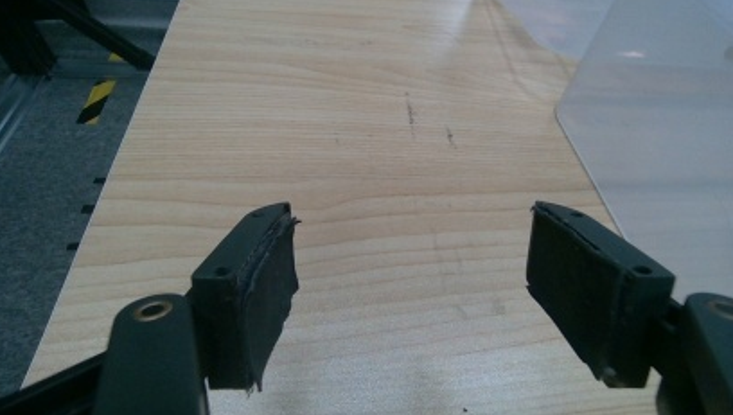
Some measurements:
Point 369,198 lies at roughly 0.184m from the camera.
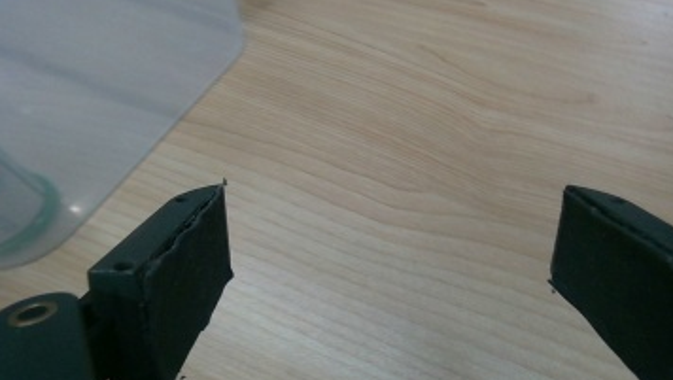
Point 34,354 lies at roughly 0.055m from the camera.
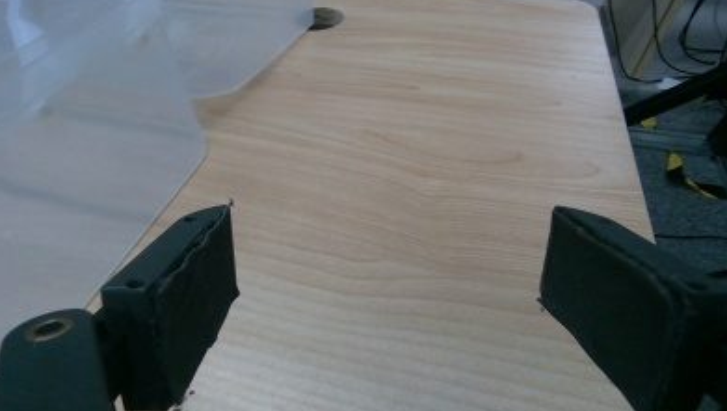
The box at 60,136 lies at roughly 0.160m from the camera.
